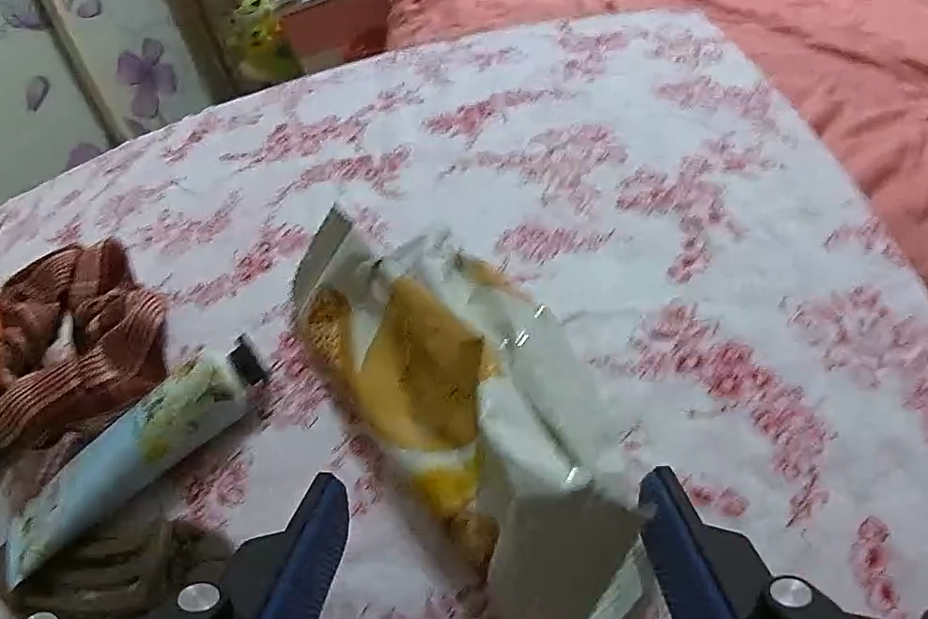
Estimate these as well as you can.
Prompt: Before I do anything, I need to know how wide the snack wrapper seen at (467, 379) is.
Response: About 5.0 cm, judging by the image.

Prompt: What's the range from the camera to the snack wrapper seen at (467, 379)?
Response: Approximately 13.3 cm.

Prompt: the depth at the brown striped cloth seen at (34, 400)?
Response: 14.9 cm, roughly.

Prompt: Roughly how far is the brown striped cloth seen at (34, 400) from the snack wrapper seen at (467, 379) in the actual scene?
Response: I'd say 15.0 cm.

